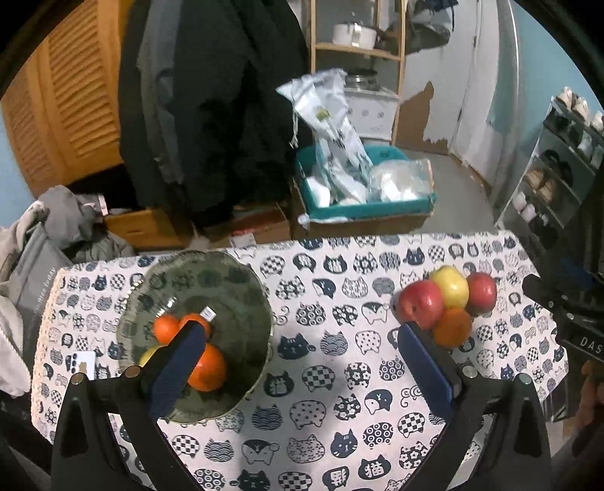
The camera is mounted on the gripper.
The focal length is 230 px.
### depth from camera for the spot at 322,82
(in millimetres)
Approximately 429 millimetres.

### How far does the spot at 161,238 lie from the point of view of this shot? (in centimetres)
Approximately 78.0 centimetres.

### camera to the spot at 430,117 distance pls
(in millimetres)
Approximately 1316 millimetres.

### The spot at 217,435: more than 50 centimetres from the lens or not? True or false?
False.

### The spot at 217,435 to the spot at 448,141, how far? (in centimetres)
Approximately 217.0 centimetres.

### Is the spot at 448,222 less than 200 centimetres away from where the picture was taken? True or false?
True.

